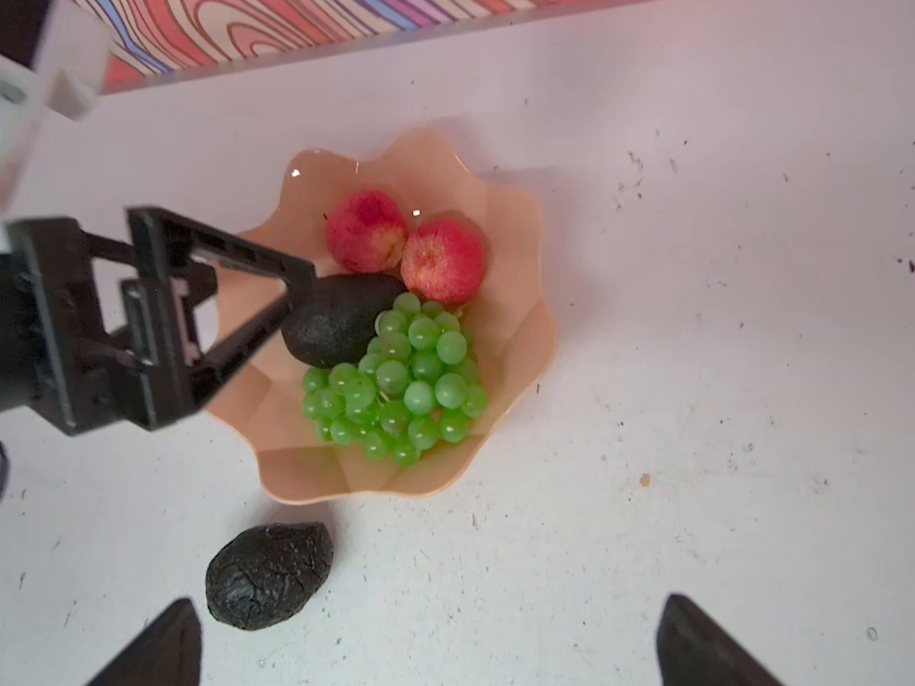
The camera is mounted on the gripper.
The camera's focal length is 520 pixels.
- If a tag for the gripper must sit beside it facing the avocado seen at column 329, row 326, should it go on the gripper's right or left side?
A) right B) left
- B)
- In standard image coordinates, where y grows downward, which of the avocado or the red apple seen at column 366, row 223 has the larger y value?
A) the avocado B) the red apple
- A)
